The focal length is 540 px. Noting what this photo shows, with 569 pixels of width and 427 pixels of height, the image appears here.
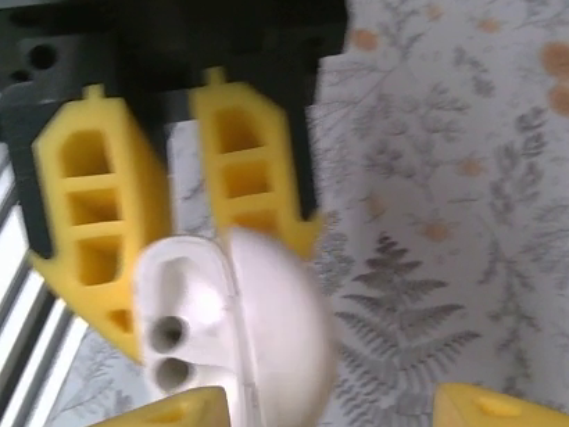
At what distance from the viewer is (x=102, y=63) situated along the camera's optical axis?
0.122 m

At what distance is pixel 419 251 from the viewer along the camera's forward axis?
0.355 meters

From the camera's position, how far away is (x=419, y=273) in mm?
349

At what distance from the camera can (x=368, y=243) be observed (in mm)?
357

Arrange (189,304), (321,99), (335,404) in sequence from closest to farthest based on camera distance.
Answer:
1. (189,304)
2. (335,404)
3. (321,99)

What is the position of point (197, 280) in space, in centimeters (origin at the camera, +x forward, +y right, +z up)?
(11.6, -1.8, -1.4)

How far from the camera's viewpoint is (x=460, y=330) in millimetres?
334

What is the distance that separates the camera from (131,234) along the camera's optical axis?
12.4 centimetres

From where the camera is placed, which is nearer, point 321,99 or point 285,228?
point 285,228

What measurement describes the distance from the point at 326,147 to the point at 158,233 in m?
0.265

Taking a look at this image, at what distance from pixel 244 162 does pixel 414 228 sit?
0.259 metres

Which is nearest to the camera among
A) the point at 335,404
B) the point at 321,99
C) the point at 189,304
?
the point at 189,304

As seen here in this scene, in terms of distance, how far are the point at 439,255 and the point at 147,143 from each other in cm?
26.2

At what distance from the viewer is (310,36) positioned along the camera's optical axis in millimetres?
149

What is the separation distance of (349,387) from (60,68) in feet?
0.837

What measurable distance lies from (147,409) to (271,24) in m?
0.083

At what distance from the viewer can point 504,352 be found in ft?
1.078

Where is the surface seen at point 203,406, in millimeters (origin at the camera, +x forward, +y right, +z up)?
(83, -12, -29)

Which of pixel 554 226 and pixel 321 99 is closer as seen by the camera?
pixel 554 226

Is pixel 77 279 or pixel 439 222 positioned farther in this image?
pixel 439 222

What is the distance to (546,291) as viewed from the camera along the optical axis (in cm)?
34.4

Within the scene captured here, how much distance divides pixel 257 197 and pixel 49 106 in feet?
0.162

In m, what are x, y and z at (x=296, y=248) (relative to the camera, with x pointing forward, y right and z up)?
(0.126, 0.003, -0.008)
